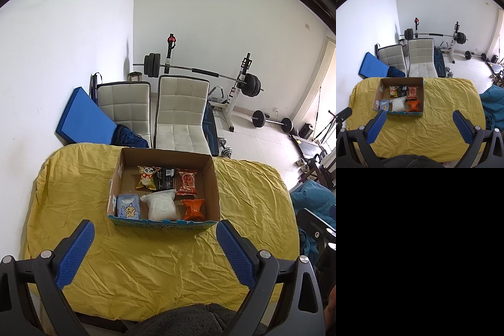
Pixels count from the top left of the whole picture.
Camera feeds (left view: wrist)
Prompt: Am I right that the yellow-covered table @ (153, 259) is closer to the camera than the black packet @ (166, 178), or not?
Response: yes

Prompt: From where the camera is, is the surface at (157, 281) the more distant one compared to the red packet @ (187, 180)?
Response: no

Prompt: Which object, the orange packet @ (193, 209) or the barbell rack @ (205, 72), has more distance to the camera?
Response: The barbell rack sits farther back.

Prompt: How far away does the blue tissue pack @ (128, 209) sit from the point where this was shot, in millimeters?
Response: About 499 millimeters from the camera.

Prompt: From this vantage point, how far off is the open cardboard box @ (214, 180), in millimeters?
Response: About 519 millimeters from the camera.

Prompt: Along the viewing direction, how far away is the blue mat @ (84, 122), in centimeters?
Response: Roughly 73.1 centimeters from the viewpoint.

